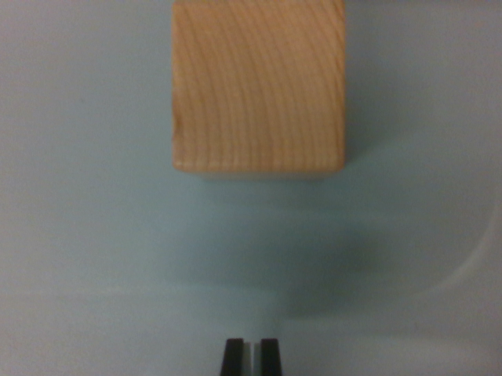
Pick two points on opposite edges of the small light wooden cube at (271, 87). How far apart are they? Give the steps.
Actual size ≈ 4.3 cm
Endpoints: (172, 87), (343, 87)
Size in the image = 343 - 172 = 171 px
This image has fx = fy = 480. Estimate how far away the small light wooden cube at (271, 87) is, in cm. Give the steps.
Depth = focal length * actual size / size in the image = 480 * 4.3 / 171 = 12.1 cm
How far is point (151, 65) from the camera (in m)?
0.166
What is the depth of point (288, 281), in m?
0.164
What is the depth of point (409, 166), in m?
0.164
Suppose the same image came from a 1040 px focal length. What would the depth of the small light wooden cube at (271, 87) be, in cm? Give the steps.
Depth = focal length * actual size / size in the image = 1040 * 4.3 / 171 = 26.2 cm
